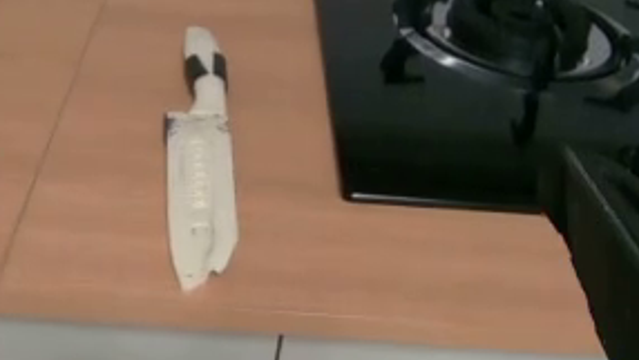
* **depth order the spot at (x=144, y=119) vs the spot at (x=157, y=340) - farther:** The spot at (x=144, y=119)
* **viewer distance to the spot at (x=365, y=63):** 57.5 centimetres
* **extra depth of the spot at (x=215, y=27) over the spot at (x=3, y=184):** 16.0 centimetres
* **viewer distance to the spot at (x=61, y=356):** 40.4 centimetres
